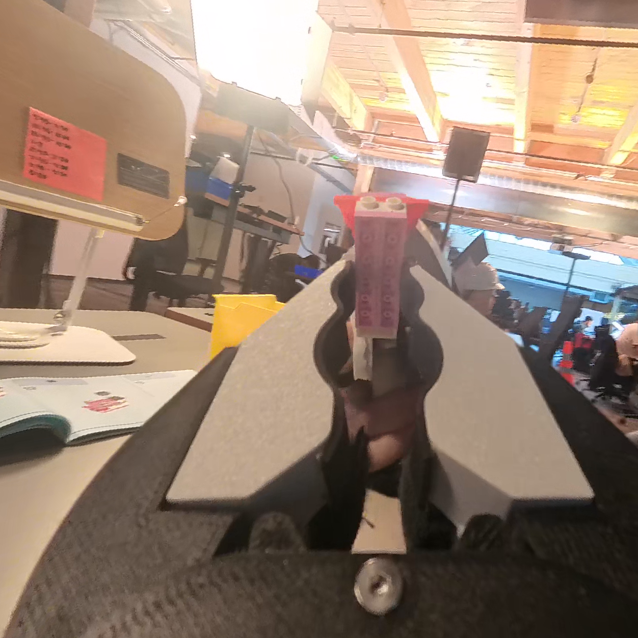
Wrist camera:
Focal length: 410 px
Along the viewing direction, how far away is the stand @ [27, 114]?
A: 92.3 centimeters
B: 48.5 centimeters
Answer: B
Guess how far the pink studded brick strip @ [378, 294] is from the lens.
A: 28.7 centimeters
B: 14.3 centimeters
Answer: B
Any idea how far the open booklet @ [1, 405] is from the stand @ [27, 114]?
A: 58.3 centimeters
B: 33.7 centimeters
C: 100.8 centimeters
Answer: B
If I drew a straight line from the pink studded brick strip @ [378, 294] to the surface at [226, 464], how long would it be?
A: 8.6 centimeters
B: 6.1 centimeters
Answer: A
depth of the open booklet @ [1, 405]
A: 31.2 centimeters
B: 15.3 centimeters
Answer: A
How far from the camera would you say the surface at [138, 217] is?
A: 108.3 centimeters
B: 209.9 centimeters
C: 55.9 centimeters
D: 28.8 centimeters
Answer: C
Find the distance between the surface at [183, 518] and the camera.
A: 6.6 centimeters
B: 3.4 centimeters
C: 1.7 centimeters
D: 13.0 centimeters
Answer: A
Distance from the surface at [34, 361] to the surface at [141, 48]?
A: 856.8 centimeters
B: 592.9 centimeters
C: 410.3 centimeters
D: 1238.2 centimeters
Answer: B
